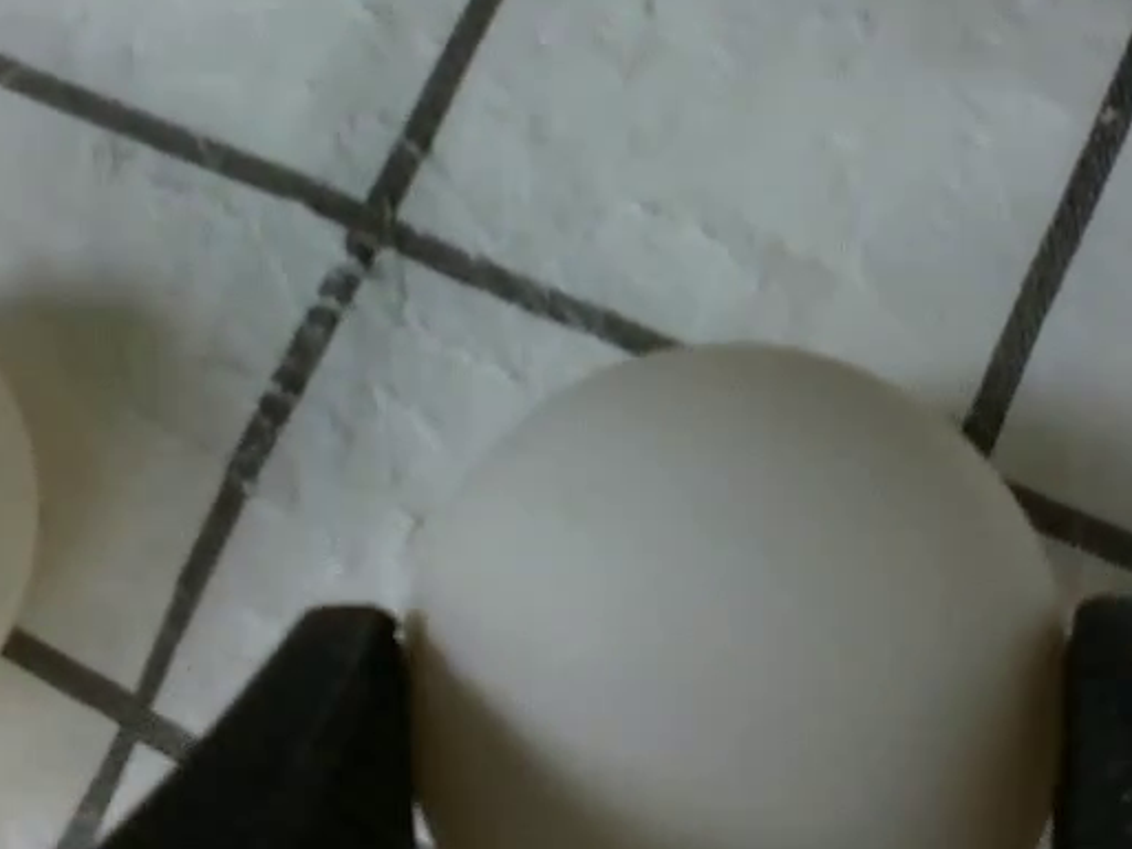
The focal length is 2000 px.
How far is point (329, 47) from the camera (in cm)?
15.8
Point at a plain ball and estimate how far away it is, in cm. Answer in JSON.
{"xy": [735, 625], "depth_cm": 10.4}
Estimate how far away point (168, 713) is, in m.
0.147
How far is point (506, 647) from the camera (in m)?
0.108
